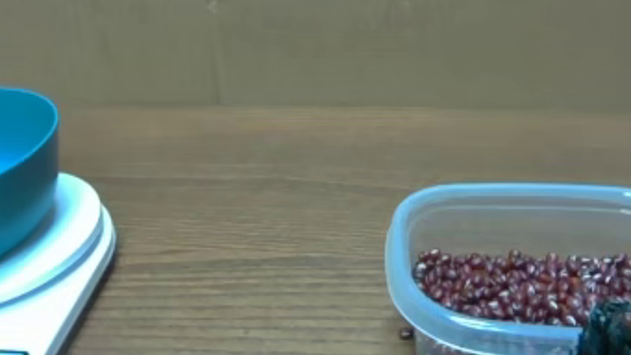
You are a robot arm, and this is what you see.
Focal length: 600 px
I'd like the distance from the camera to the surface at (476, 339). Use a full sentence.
The distance between the lens and the surface at (476, 339) is 25.6 cm.
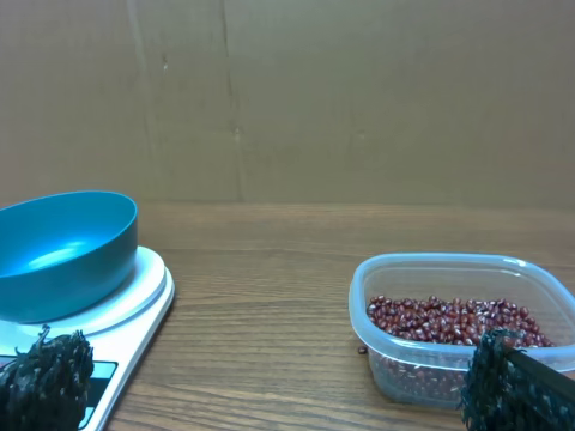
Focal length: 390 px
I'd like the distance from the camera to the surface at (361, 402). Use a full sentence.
The distance between the lens and the surface at (361, 402) is 29.5 cm.
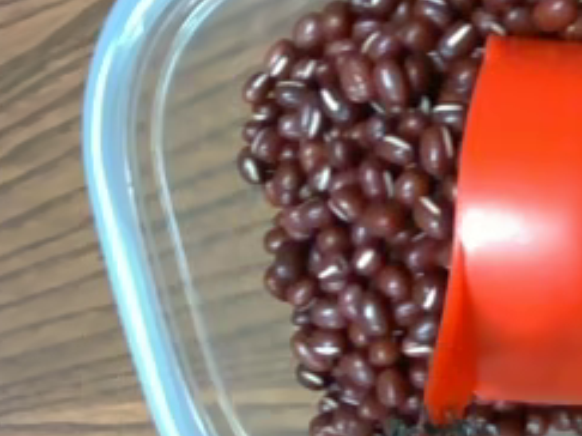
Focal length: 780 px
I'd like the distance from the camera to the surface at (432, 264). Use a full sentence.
The distance between the lens and the surface at (432, 264) is 13.3 cm.
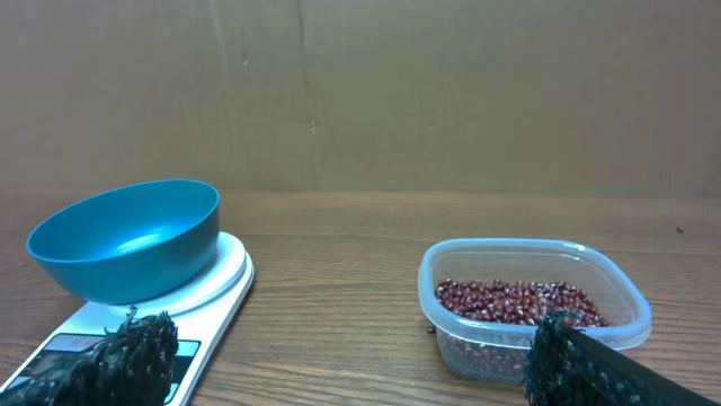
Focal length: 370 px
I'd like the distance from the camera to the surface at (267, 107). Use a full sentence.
The distance between the lens and the surface at (267, 107) is 60.1 cm.
